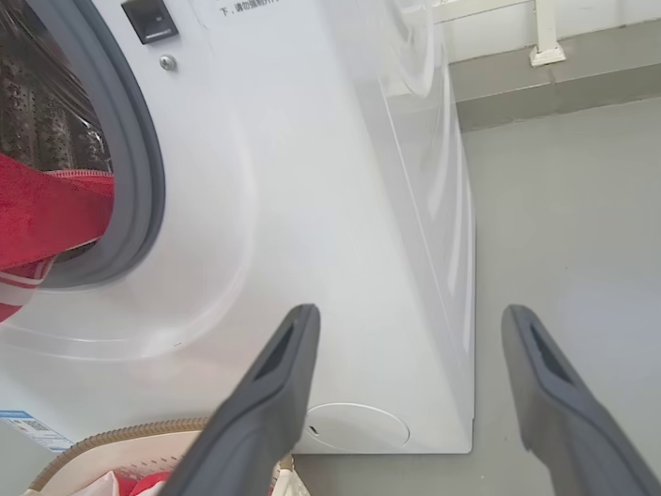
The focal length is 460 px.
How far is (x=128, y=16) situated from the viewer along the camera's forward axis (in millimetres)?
237

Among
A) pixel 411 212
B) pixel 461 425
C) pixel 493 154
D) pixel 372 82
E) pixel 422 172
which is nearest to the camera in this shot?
pixel 372 82

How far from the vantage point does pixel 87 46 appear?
0.828 ft

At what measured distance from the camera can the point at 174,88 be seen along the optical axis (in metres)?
0.259

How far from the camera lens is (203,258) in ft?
1.132

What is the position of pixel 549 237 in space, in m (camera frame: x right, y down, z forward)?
(0.306, -0.015, 0.613)

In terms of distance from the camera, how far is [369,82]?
0.785 feet

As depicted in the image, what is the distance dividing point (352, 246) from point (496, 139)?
2.224 ft

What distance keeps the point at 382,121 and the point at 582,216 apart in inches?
19.37

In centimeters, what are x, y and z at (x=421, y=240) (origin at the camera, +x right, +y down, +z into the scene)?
(6.3, -0.5, 31.5)

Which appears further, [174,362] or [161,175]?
[174,362]

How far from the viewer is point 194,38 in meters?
0.235

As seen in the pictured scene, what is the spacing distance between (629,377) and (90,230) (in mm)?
506

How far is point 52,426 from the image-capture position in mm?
579

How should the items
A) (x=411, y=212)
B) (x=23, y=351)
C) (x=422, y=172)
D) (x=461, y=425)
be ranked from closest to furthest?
1. (x=411, y=212)
2. (x=422, y=172)
3. (x=461, y=425)
4. (x=23, y=351)

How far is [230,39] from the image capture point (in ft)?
0.702

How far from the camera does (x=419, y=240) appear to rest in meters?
0.310

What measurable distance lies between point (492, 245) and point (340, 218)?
0.440 meters

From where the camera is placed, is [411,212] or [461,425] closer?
[411,212]

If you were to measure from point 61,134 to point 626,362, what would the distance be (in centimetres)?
67.5

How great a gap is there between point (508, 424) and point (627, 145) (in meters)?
0.528

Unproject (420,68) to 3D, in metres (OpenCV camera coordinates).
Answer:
(0.073, -0.148, 0.370)

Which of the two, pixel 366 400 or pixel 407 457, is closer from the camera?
pixel 366 400
